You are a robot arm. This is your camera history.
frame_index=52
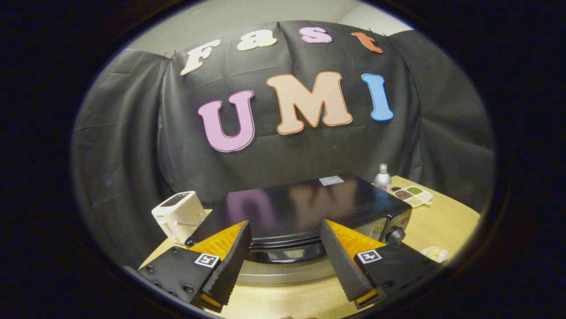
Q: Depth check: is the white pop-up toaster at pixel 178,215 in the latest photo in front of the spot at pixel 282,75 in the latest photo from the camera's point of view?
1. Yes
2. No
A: 1
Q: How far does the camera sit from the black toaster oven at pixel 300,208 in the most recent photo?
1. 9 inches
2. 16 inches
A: 1
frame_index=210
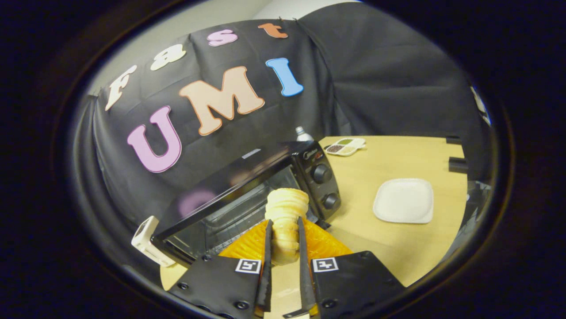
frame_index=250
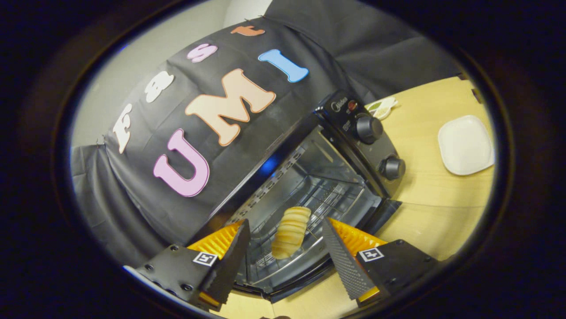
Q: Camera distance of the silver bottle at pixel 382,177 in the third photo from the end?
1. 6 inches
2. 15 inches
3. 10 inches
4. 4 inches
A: 2
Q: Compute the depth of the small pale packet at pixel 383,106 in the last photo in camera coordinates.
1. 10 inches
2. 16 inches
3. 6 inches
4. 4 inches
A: 2
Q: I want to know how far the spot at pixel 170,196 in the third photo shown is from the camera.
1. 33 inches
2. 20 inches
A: 2
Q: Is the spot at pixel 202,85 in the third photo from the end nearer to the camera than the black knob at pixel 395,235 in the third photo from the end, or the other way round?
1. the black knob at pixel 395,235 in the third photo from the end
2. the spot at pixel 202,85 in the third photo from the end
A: 1
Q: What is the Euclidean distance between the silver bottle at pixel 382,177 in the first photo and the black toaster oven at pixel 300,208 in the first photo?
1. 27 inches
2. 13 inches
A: 2
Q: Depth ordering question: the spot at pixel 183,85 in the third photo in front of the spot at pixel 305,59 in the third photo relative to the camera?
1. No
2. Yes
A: 2
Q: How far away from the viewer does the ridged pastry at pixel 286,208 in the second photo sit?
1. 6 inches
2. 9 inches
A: 1
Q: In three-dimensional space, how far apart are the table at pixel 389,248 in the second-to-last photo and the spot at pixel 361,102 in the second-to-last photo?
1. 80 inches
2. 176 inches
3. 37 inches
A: 3
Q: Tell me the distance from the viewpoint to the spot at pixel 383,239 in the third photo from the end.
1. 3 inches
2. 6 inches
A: 2
